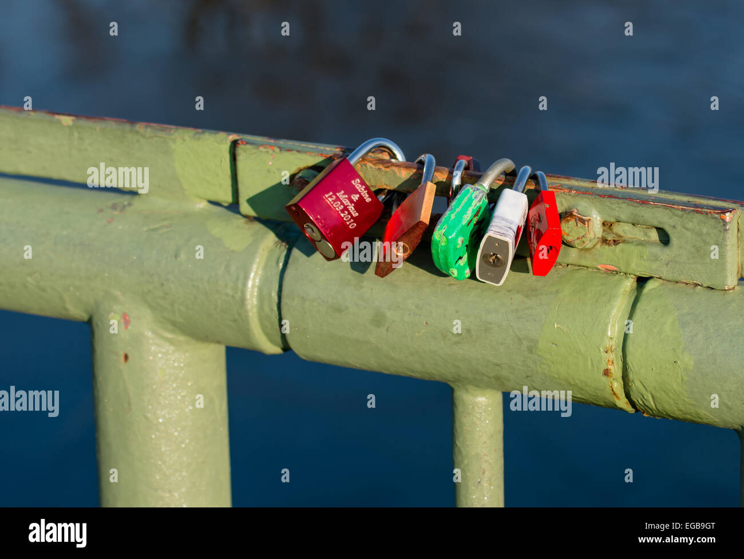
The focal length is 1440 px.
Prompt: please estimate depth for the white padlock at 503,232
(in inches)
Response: About 26.0 inches

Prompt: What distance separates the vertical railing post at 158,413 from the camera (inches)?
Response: About 29.8 inches

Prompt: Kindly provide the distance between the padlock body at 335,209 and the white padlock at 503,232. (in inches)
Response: About 3.5 inches

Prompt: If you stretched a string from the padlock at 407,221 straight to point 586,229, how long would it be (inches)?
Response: About 3.4 inches

